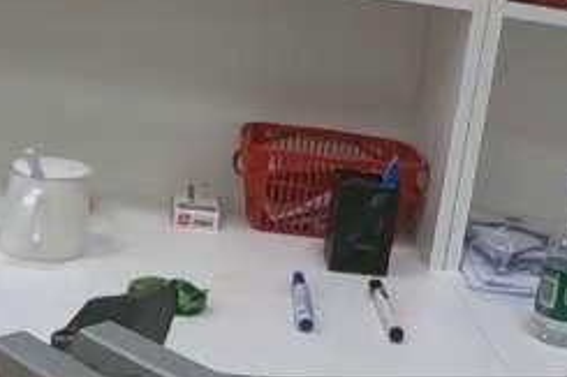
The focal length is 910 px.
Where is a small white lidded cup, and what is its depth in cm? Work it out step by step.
Pixel: (49, 207)
Endpoints: (38, 260), (56, 155)
Span in the image = √((56 − 38)² + (260 − 155)²) = 107 px
Actual span ≈ 11.7 cm
Depth = focal length × actual span ÷ span in the image = 910 × 11.7 ÷ 107 = 99.5 cm
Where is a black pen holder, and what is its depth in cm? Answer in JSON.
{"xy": [362, 220], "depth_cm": 107.1}
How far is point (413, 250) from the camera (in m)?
1.199
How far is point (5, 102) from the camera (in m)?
1.286
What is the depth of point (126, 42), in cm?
129.3
